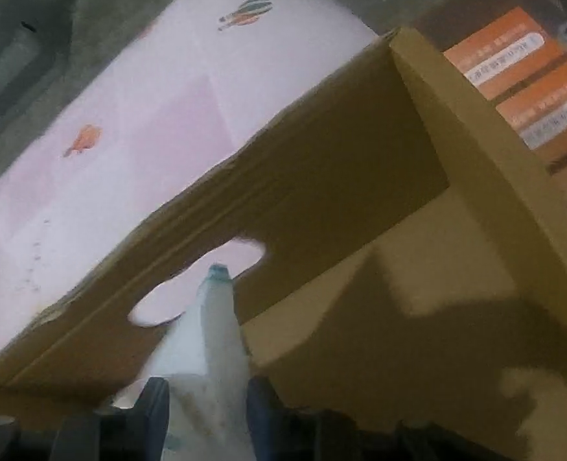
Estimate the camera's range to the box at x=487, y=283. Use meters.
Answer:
roughly 0.224 meters
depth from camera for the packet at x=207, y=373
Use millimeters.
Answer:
roughly 127 millimeters
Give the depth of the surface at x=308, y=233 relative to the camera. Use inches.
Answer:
roughly 9.3 inches
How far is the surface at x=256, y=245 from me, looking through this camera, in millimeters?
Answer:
roughly 246 millimeters
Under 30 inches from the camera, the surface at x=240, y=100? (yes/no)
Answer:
yes
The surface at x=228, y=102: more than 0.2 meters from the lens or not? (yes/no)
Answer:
yes
